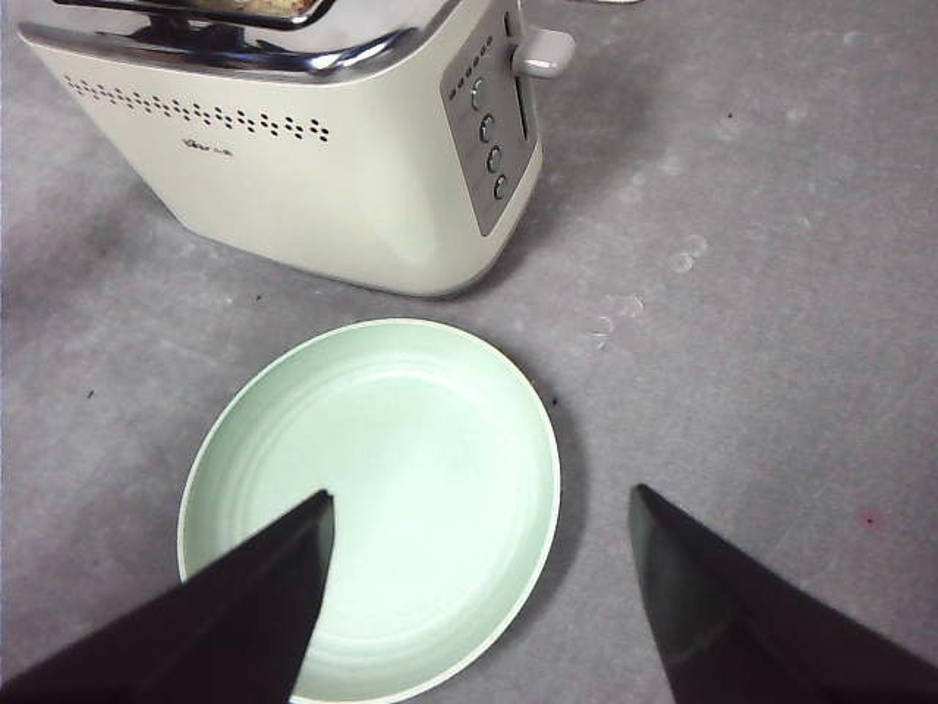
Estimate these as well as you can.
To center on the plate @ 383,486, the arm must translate left.
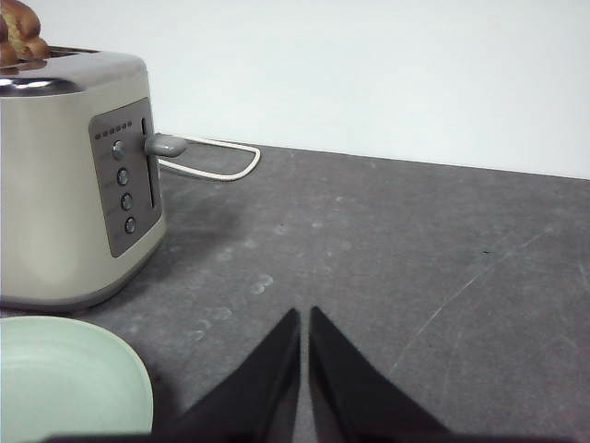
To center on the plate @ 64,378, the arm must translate left.
